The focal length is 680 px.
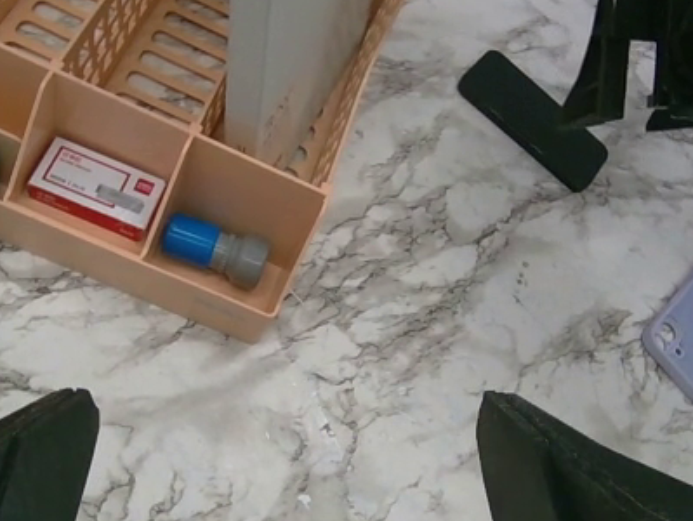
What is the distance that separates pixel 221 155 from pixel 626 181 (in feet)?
1.381

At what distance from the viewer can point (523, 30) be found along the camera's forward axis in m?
0.703

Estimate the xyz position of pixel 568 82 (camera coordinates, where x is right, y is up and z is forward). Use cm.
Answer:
(21.6, 17.2, 68.8)

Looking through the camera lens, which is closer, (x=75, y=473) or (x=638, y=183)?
(x=75, y=473)

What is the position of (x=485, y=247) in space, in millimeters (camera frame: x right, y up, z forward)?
(108, 9, 540)

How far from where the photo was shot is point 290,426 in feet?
1.338

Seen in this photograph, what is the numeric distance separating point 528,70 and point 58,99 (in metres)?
0.454

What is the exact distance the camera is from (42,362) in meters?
0.371

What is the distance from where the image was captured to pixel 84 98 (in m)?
0.373

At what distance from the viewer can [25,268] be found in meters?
0.394

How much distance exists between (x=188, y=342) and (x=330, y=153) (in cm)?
15.0

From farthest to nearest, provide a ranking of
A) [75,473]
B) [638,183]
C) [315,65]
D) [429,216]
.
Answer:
[638,183] > [429,216] > [315,65] > [75,473]

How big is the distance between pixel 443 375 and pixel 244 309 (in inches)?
6.12

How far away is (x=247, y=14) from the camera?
329mm

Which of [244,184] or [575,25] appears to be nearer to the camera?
[244,184]

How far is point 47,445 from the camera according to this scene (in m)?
0.119

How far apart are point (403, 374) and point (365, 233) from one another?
0.109 m

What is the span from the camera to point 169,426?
0.380 meters

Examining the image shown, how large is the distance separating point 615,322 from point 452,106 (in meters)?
0.227

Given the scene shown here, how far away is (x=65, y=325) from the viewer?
1.268 ft

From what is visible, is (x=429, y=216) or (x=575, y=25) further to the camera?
(x=575, y=25)

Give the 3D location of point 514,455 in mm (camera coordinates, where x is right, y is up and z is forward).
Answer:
(31, -36, 124)

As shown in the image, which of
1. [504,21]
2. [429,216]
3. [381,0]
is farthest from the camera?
[504,21]
